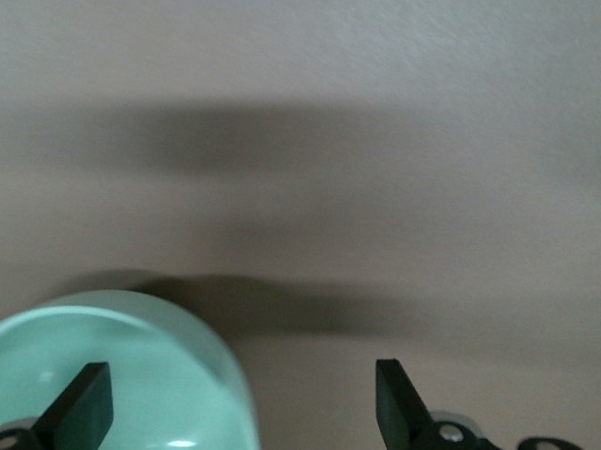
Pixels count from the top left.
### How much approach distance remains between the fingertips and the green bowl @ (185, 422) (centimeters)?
Estimated 6.3 centimeters.

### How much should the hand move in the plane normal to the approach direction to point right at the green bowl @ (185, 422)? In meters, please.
It's 0.035 meters to the left and 0.062 meters down.

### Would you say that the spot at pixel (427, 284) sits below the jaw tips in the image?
No.

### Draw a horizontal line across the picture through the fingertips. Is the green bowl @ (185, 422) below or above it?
In the picture, the green bowl @ (185, 422) is below the fingertips.

